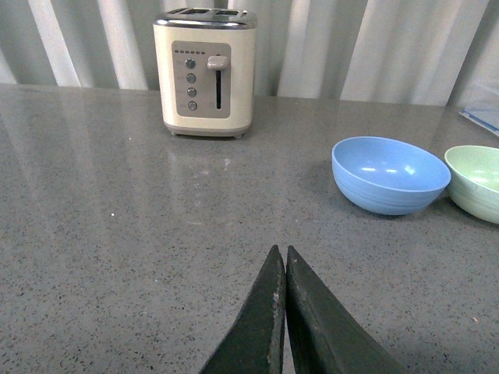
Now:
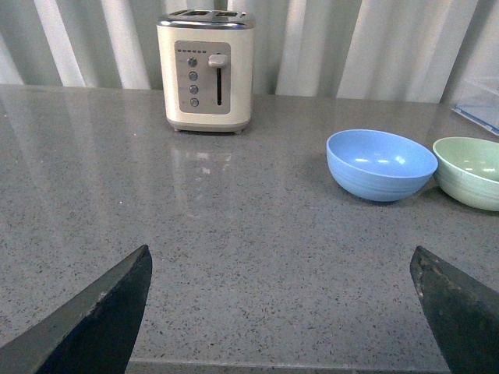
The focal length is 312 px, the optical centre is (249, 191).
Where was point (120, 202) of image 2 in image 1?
[112, 214]
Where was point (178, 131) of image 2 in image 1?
[176, 135]
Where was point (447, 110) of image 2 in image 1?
[455, 114]
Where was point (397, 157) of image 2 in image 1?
[406, 167]
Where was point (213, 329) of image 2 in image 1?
hidden
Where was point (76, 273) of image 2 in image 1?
[60, 296]
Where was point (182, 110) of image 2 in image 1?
[179, 113]
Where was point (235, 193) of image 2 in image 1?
[234, 204]
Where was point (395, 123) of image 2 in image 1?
[401, 127]
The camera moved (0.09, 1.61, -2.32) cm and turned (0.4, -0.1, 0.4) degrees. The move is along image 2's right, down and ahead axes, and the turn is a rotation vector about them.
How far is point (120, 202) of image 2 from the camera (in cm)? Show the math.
Match in image 1: (112, 214)
Lens distortion: small
Corrected for the turn = (112, 214) rotated by (-0.4, 0.1, -0.4) degrees = (113, 217)
Parallax in y = 217 - 202 = 15 px
Pixels from centre = 217 - 191 = 26 px
Depth = (focal length × move down - pixels from centre × move ahead) / parallax = (312 × 1.61 - 26 × (-2.32)) / 15 = (502.32 - (-60.32)) / 15 = 562.64 / 15 = 37.5 cm
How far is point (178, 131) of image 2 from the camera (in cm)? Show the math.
Match in image 1: (176, 135)
Lens distortion: small
Corrected for the turn = (176, 135) rotated by (-0.4, 0.1, -0.4) degrees = (176, 138)
Parallax in y = 138 - 131 = 7 px, too small to triangulate
Depth ≈ 56.3 cm
